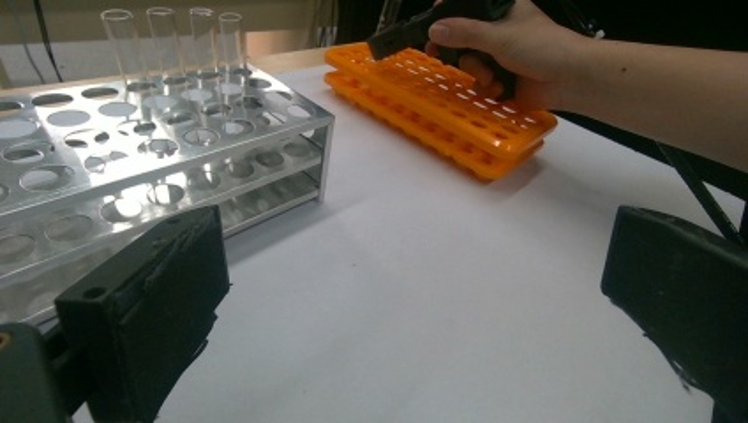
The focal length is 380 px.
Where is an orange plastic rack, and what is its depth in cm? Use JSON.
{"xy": [411, 90], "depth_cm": 38.8}
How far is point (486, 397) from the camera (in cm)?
20.3
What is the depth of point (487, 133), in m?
0.344
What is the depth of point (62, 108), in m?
0.206
